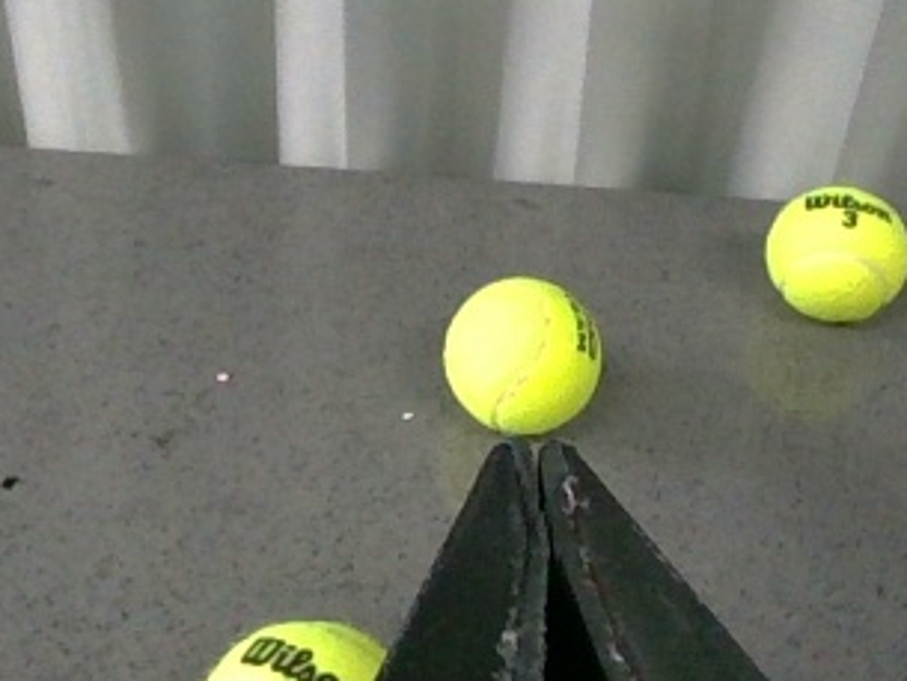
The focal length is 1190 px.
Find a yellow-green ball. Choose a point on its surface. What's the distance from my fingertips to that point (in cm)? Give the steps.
Where the fingertips would meet: at (510, 490), depth: about 10.2 cm
Yellow-green ball: at (840, 239), depth: about 57.2 cm
Forward = object depth - fingertip depth = 57.2 - 10.2 = 47.0 cm
Right of the fingertips: about 20.0 cm
Down from the fingertips: about -2.2 cm
Distance = sqrt(forward^2 + right^2 + down^2) = sqrt(47.0^2 + 20.0^2 + (-2.2)^2) = 51.1 cm
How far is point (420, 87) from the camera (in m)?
0.704
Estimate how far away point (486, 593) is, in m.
0.078
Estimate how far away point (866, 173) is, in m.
0.704
